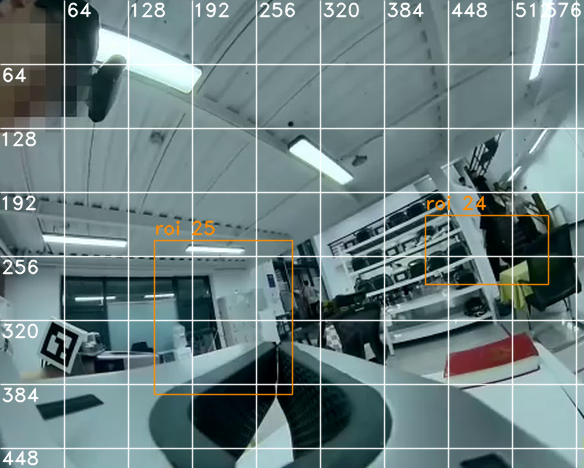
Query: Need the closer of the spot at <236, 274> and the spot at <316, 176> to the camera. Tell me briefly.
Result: The spot at <316, 176> is closer to the camera.
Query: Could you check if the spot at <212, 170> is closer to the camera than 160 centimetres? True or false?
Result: false
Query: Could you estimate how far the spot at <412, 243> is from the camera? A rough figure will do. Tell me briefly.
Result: The depth is 288 centimetres.
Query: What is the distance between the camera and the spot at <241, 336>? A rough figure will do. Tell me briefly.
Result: Roughly 428 centimetres from the viewpoint.
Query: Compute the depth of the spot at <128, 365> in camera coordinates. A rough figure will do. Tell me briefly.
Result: Estimated at 21 centimetres.
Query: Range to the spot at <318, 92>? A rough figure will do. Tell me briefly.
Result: It's about 171 centimetres away.
